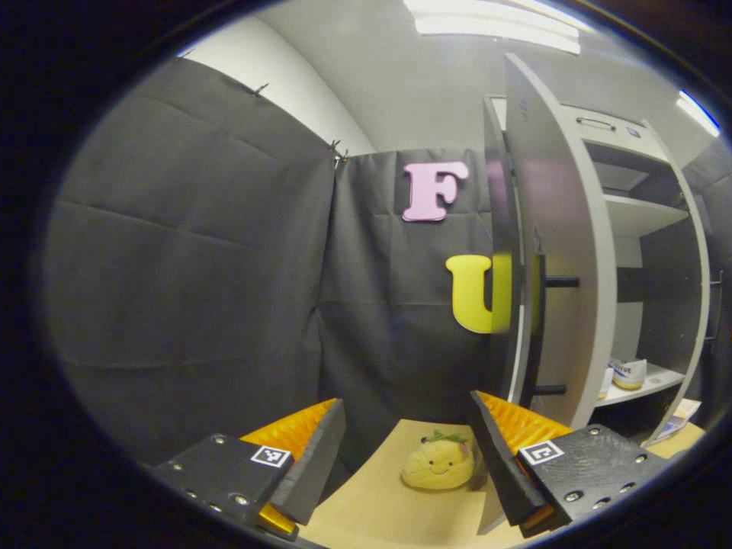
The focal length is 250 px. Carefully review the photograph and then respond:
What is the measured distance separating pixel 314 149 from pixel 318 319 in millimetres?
982

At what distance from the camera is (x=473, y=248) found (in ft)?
3.17

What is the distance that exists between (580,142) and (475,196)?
1008 millimetres

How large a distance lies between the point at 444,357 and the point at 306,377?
571 millimetres

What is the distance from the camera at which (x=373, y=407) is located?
918 mm

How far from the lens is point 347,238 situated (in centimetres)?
112.8

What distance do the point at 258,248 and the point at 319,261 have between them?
0.33m

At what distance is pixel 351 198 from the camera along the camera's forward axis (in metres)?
1.19

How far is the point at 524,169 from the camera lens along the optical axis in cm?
30.4

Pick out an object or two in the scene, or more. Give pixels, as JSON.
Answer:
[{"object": "wall", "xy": [184, 266]}, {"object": "toy", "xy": [438, 463]}]

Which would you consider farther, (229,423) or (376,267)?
(376,267)

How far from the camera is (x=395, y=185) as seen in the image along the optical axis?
3.780ft

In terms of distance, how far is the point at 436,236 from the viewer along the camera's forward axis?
3.378ft

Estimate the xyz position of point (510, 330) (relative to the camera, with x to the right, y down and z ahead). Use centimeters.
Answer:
(24.1, 10.9, 35.0)

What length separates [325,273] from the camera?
43.14 inches

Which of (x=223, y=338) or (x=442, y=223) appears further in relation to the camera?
(x=442, y=223)

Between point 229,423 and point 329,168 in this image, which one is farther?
point 329,168

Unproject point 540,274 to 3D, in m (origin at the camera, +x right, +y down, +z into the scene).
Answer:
(0.142, 0.000, 0.163)
